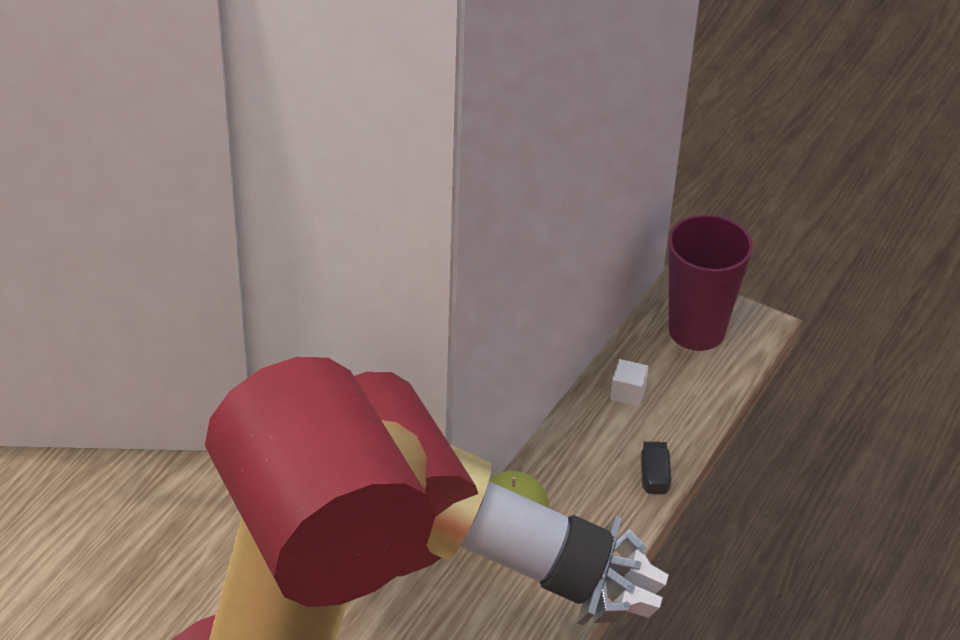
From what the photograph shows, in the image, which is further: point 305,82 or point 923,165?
point 923,165

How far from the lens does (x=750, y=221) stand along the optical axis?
3358 millimetres

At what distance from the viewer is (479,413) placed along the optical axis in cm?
160.6

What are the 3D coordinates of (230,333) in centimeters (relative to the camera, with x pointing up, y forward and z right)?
(-1.1, 161.7, -20.7)

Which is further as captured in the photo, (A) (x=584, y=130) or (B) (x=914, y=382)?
(B) (x=914, y=382)

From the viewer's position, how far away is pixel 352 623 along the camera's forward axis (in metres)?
1.596

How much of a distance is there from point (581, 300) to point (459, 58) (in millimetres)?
459

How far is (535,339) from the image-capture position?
5.432 ft

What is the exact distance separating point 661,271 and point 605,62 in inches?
15.85

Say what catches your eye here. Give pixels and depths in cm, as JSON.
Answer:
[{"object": "cup", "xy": [700, 288], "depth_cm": 176.3}, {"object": "block", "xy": [629, 382], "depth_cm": 176.1}]

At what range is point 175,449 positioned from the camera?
1.720m

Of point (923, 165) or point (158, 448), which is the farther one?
point (923, 165)

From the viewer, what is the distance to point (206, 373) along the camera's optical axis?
5.416 ft

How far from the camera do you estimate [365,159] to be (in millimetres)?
1412

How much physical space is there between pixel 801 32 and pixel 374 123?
98.55 inches

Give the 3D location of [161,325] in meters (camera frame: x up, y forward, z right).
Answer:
(-0.005, 1.610, -0.264)

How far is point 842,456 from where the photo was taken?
2.979 m

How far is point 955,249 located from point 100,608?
2.089m
